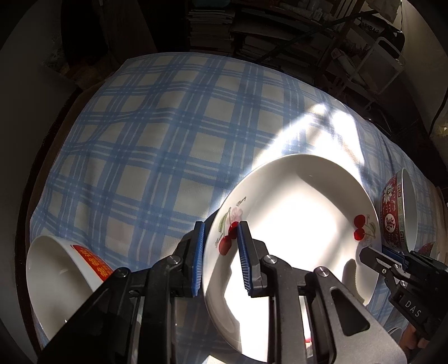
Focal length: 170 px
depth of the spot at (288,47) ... 56 centimetres.
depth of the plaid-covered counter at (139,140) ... 15 centimetres.
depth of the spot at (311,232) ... 14 centimetres.
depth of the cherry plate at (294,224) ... 14 centimetres.
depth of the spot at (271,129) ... 17 centimetres.
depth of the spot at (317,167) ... 14 centimetres.
